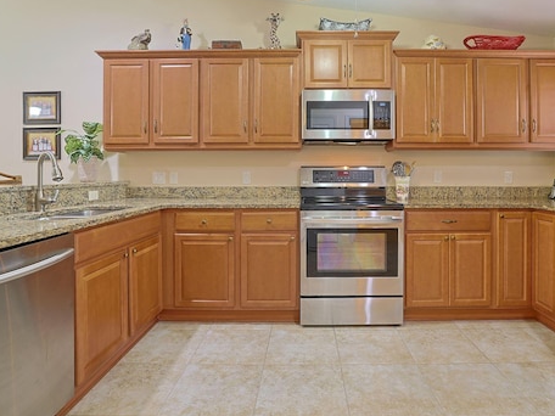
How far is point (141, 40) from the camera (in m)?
3.205
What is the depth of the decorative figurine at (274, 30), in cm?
326.0
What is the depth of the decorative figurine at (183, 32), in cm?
324.2
